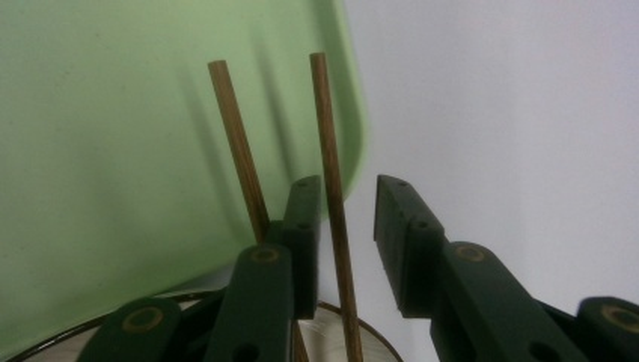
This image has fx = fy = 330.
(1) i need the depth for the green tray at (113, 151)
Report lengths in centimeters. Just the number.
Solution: 9.6
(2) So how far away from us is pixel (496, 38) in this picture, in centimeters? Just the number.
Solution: 13.9
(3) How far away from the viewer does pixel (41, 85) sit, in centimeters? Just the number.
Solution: 8.8
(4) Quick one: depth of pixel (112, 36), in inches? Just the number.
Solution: 3.6
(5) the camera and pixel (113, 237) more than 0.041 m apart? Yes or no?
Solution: Yes
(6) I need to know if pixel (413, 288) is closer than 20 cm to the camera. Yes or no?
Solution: Yes
